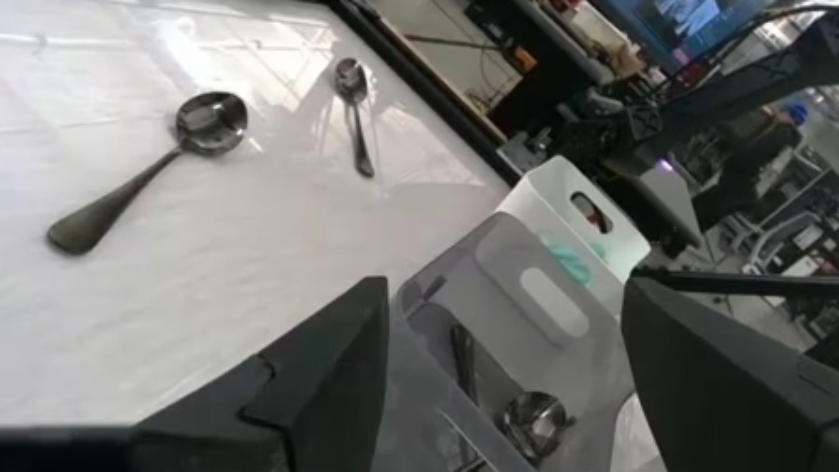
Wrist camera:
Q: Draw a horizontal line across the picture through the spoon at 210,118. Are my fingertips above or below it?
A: below
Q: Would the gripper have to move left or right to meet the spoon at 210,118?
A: left
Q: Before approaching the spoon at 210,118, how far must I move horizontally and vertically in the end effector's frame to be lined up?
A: left: 15.9 cm, down: 2.5 cm
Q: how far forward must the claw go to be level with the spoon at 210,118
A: 26.2 cm
